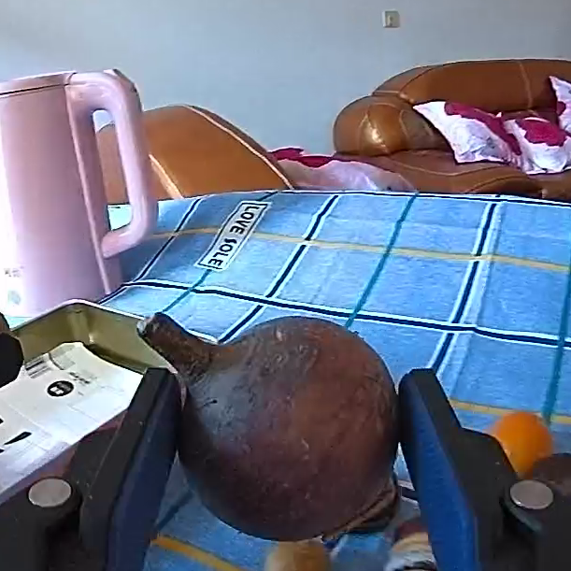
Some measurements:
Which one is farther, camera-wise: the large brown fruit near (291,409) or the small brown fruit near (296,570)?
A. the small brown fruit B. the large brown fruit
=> A
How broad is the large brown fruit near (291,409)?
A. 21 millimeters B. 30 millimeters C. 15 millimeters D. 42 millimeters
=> D
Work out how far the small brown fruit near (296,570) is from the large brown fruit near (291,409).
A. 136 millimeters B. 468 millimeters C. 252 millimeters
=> A
